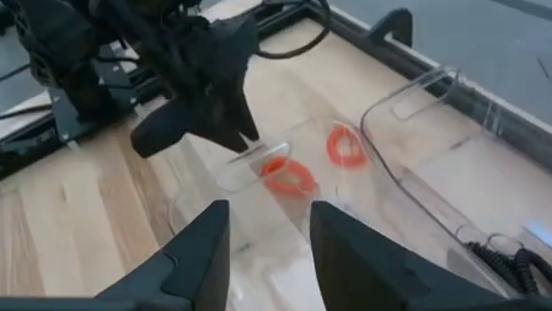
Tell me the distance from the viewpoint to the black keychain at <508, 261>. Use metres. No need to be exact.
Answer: Around 0.34 meters
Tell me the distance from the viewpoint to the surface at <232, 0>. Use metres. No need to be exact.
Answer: Around 0.72 meters
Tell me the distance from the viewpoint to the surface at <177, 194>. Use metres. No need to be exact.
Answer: Around 0.46 meters
